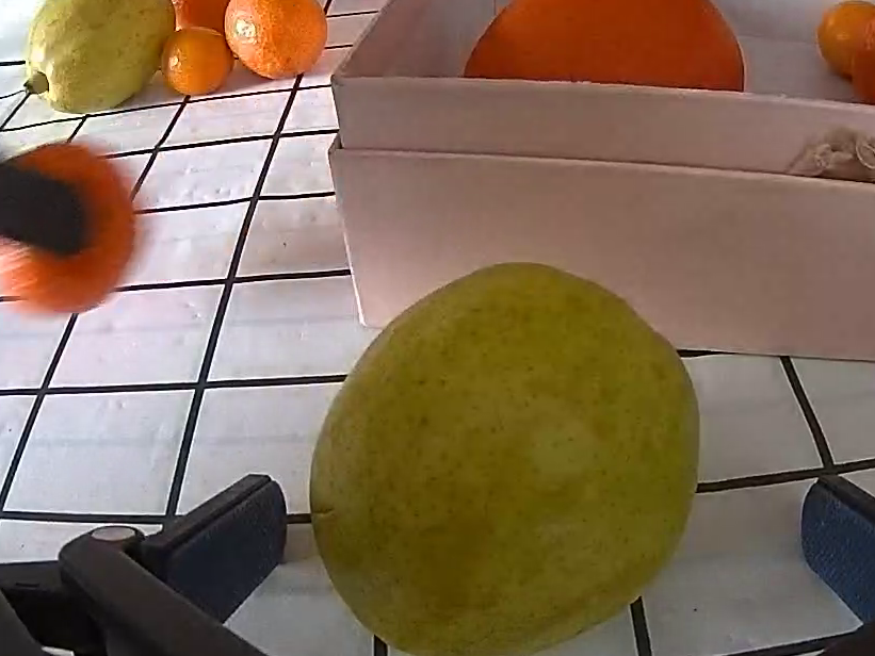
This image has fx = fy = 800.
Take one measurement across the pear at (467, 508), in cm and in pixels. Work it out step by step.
Actual size ≈ 6.1 cm
Edges: (360, 623), (645, 320)
Size in the image = √((645 - 360)² + (623 - 320)²) = 416 px
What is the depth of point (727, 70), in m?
0.198
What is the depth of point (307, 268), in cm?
21.5
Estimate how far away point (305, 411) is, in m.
0.177
